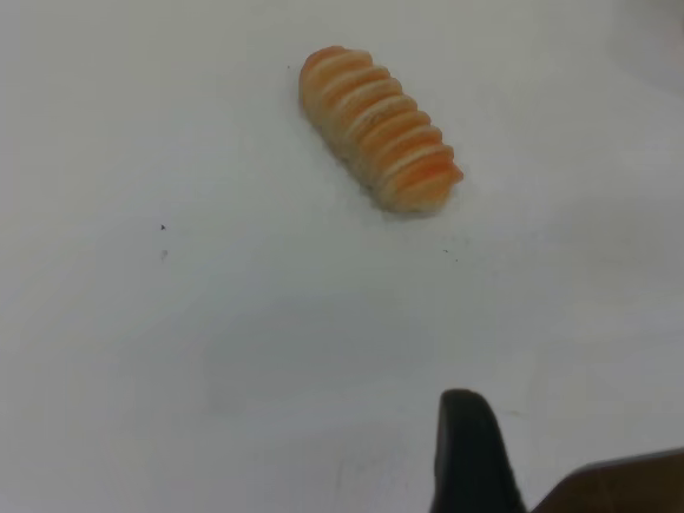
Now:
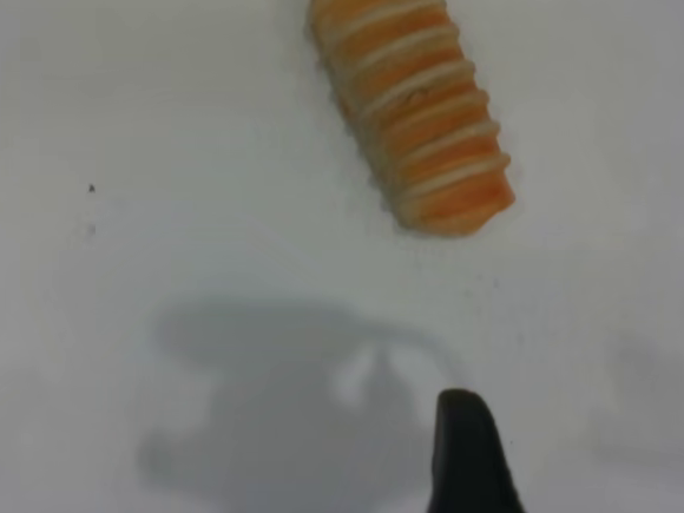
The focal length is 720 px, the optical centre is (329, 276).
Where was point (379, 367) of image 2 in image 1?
[393, 312]
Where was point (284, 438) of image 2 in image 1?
[331, 370]
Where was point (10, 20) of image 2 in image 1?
[108, 144]
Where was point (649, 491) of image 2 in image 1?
[627, 367]
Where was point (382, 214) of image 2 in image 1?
[376, 214]
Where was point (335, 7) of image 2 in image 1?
[315, 80]
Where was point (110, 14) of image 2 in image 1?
[173, 131]
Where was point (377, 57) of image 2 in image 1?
[347, 100]
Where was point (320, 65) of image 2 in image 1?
[315, 135]
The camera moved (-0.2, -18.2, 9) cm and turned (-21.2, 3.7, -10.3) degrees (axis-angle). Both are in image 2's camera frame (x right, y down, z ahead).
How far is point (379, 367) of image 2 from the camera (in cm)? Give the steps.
In image 1: (393, 312)
Lens distortion: small
With the camera's turn undone = (393, 312) rotated by (21.2, -3.7, 10.3) degrees = (365, 47)
Shift in y = 47 - 367 = -320 px
Pixels from centre = 47 - 276 = -229 px
Depth = (focal length · move down - pixels from centre · move ahead) / shift = (720 · (-18.2) - (-229) · 9) / (-320) = (-13104 - (-2061)) / (-320) = -11043 / (-320) = 34.5 cm
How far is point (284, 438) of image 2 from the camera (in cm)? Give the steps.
In image 1: (331, 370)
Lens distortion: small
With the camera's turn undone = (331, 370) rotated by (21.2, -3.7, 10.3) degrees = (291, 95)
Shift in y = 95 - 438 = -343 px
Pixels from centre = 95 - 276 = -181 px
Depth = (focal length · move down - pixels from centre · move ahead) / shift = (720 · (-18.2) - (-181) · 9) / (-343) = (-13104 - (-1629)) / (-343) = -11475 / (-343) = 33.5 cm
